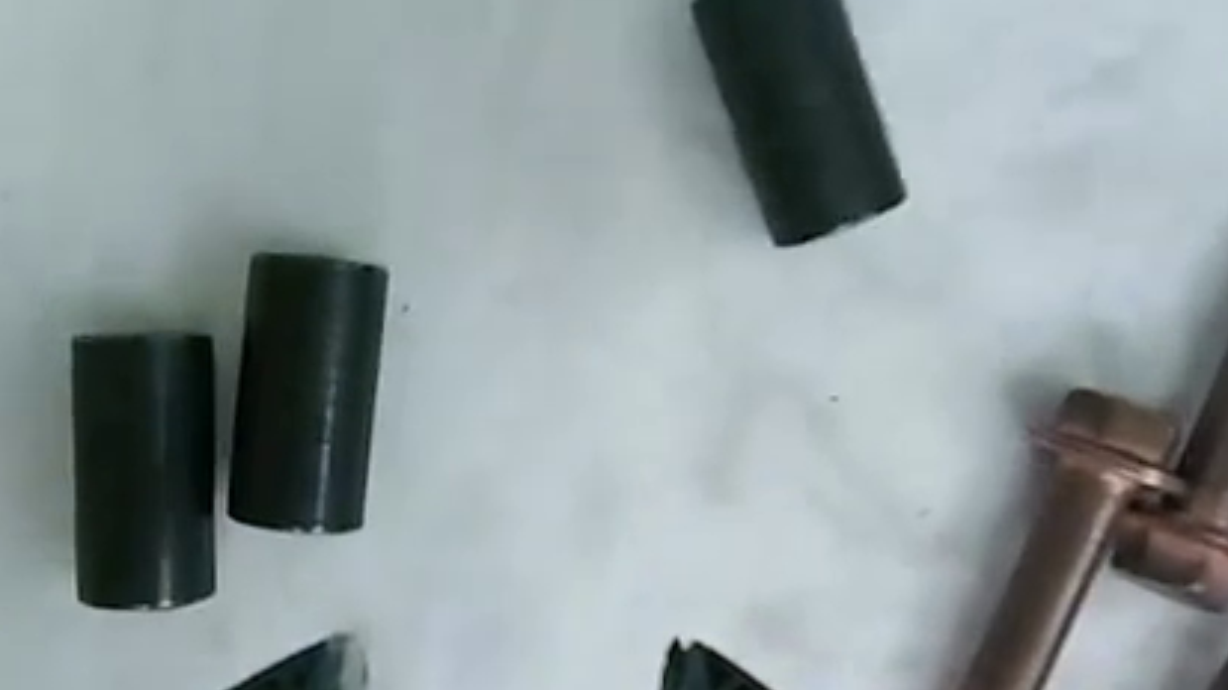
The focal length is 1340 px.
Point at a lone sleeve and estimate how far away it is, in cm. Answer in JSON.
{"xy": [798, 93], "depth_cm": 16.6}
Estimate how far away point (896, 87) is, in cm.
18.1
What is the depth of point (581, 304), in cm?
18.1
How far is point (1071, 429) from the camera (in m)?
0.180
